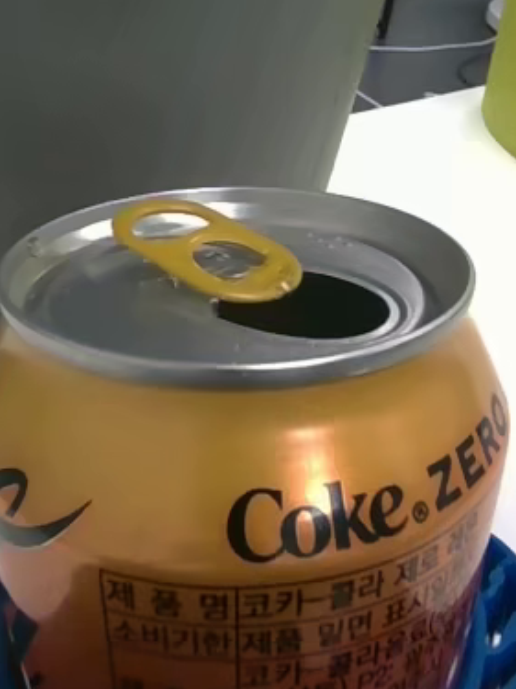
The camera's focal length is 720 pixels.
How far away does the spot at pixel (158,182) sit from the point where this was shot, in cm? Digits only.
13.6
State how much farther from the camera the spot at pixel (358,193) is than the spot at pixel (94,197). (in cm) Digits only.
20.5
Could you estimate how far the spot at pixel (166,162) is from the camera, in cm? Digits only.
13.3
is the spot at pixel (8,127) closer than 6 cm to the camera
nope
